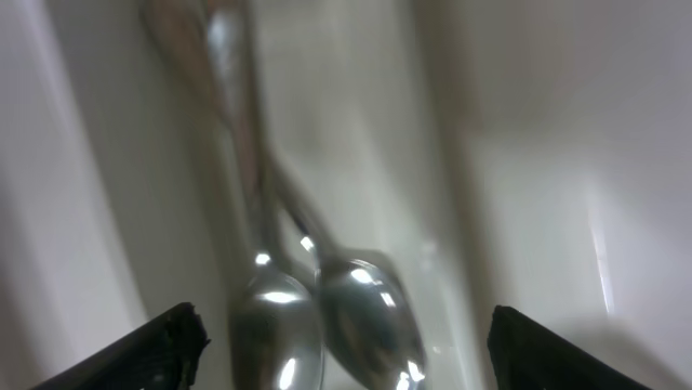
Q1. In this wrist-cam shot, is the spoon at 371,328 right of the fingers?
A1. Yes.

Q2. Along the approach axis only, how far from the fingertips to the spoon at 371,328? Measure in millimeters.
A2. 49

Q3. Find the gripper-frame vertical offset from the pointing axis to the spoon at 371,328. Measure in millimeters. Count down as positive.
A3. 52

